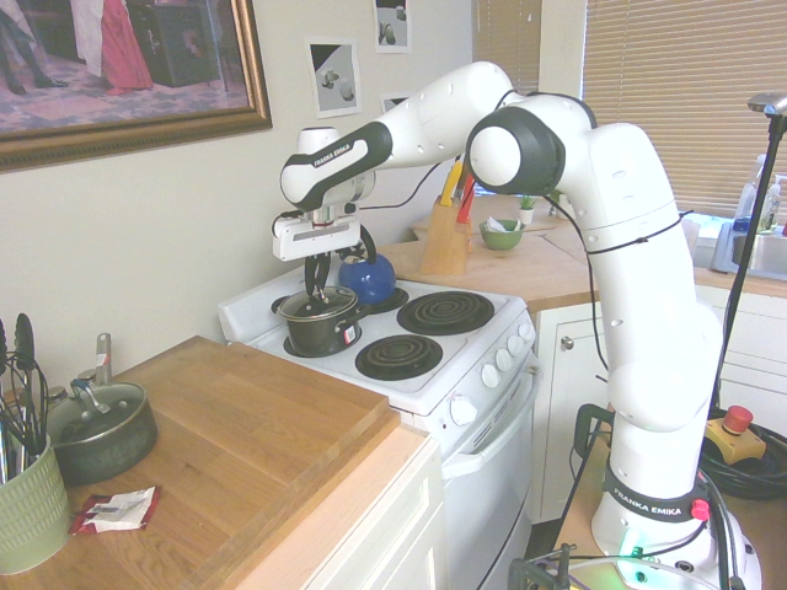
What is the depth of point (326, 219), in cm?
98.3
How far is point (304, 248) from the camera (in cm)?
100.5
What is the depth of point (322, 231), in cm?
102.3
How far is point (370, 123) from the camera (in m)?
0.727
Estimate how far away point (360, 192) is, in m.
0.902
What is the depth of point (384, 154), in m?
0.724
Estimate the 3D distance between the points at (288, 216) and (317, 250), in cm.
9.8
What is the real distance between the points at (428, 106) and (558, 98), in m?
0.171
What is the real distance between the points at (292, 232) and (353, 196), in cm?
15.9
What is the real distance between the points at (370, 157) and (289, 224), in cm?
29.5
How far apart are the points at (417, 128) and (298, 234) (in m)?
0.381
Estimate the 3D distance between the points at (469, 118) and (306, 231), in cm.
45.3
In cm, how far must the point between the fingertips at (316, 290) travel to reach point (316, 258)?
8.2
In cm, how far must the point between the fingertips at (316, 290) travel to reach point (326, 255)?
8.7
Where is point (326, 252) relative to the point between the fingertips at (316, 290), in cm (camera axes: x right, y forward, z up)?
2.7, -3.6, 8.1
